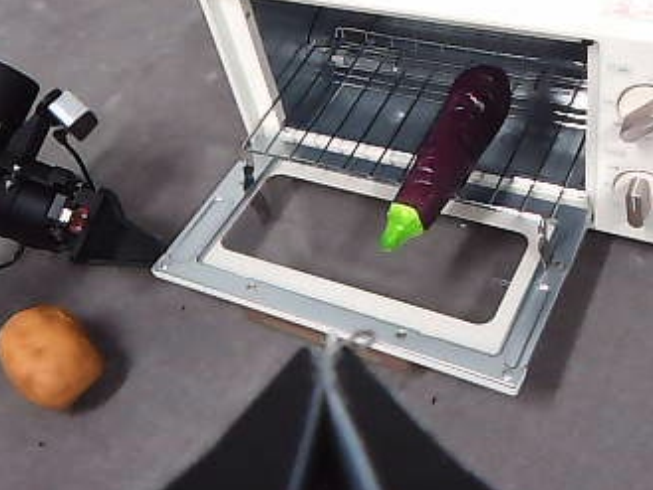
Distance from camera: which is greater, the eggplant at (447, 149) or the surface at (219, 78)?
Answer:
surface at (219, 78)
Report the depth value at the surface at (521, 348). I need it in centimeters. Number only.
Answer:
58.5
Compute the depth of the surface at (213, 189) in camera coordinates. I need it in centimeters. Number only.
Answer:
78.5
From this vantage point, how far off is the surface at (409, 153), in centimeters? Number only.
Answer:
69.9
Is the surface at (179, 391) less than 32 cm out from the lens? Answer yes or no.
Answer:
No.
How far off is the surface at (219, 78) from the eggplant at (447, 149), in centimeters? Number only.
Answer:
34.6
